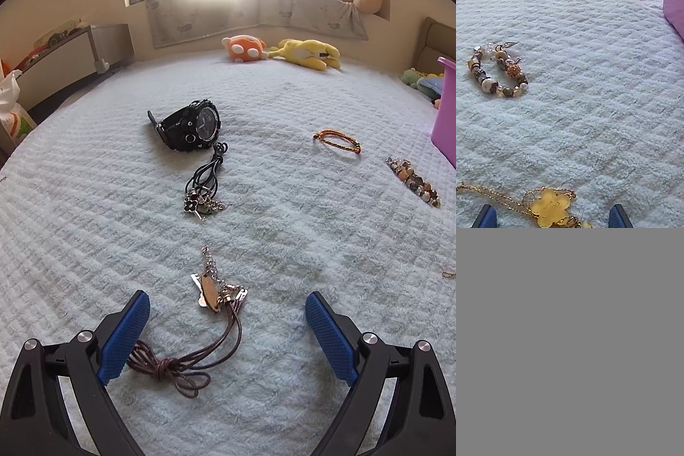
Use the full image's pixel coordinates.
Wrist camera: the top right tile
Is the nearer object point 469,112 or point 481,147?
point 481,147

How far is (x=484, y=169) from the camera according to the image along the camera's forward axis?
0.125m

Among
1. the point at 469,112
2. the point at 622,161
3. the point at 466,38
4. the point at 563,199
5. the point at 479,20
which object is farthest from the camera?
the point at 479,20

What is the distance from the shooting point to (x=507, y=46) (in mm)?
214

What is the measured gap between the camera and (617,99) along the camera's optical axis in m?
0.164

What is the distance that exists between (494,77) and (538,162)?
9.1 centimetres

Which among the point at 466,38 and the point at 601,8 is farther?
the point at 601,8

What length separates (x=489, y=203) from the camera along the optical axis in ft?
0.364

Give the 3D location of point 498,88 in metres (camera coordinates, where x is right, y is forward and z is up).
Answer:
(-0.054, 0.172, 0.021)

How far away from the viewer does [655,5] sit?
0.996 feet

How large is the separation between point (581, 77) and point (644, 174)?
0.090 meters

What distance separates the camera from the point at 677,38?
0.779ft

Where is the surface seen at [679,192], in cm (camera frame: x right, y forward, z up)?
(6.4, 11.6, -4.2)

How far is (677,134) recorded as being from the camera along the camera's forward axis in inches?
5.63

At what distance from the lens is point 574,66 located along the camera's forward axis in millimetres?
191

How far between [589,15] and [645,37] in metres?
0.076

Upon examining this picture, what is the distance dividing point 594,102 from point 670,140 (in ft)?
0.190
